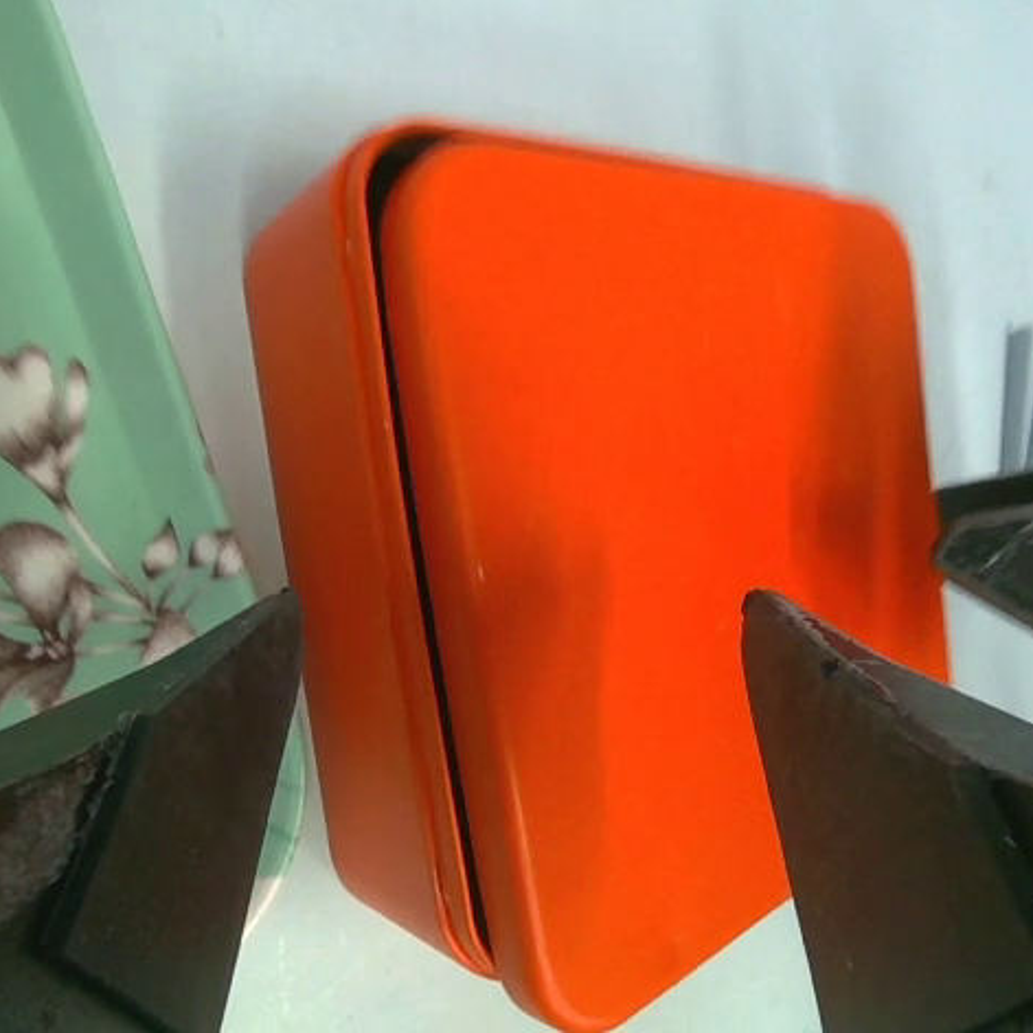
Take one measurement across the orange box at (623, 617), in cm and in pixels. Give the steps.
Actual size: about 18.6 cm
Edge pixels: (560, 146), (673, 983)
Size in pixels = sqrt((673 - 560)^2 + (983 - 146)^2) = 845 px
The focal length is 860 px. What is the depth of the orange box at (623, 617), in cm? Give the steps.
Depth = focal length * actual size / size in pixels = 860 * 18.6 / 845 = 18.9 cm
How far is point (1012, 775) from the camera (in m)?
0.07
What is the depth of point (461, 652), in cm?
16.5
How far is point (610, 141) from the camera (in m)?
0.29
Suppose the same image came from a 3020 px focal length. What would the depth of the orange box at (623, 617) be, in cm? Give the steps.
Depth = focal length * actual size / size in pixels = 3020 * 18.6 / 845 = 66.5 cm
